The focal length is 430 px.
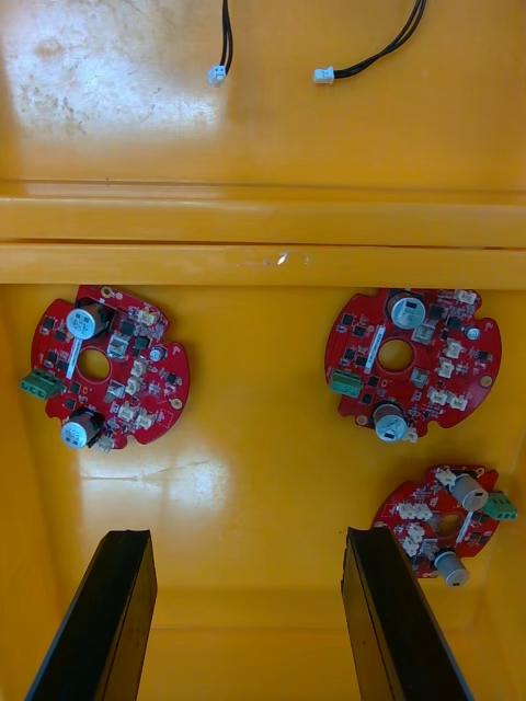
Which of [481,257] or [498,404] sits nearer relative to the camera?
[481,257]

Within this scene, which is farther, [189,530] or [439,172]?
[189,530]

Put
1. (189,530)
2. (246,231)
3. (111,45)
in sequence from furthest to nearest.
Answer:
(189,530) > (111,45) > (246,231)

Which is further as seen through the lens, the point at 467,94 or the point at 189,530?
the point at 189,530

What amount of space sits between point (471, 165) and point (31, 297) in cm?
23.6

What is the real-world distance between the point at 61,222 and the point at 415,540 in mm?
263

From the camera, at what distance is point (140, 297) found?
0.23m

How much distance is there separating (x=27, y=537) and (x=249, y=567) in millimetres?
144

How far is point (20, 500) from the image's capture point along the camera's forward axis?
25.5 cm

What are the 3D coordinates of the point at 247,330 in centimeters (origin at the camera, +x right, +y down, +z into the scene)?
(-0.3, -0.5, 23.6)

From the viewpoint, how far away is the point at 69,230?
157mm

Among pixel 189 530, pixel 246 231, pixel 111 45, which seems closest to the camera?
pixel 246 231

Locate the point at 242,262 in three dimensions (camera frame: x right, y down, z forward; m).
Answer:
(-0.004, -0.029, 0.160)

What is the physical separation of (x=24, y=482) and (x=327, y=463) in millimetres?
184

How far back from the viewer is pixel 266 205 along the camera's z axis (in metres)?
0.15

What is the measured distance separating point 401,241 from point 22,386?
0.20 m

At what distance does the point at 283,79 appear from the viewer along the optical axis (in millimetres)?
196

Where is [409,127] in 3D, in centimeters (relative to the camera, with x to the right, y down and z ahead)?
(7.4, -10.1, 20.2)

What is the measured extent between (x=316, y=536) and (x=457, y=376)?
14.1cm

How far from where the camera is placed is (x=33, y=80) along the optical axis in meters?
0.20

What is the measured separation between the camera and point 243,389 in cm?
24.7

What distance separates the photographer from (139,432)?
240 mm

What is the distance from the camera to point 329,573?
11.63 inches
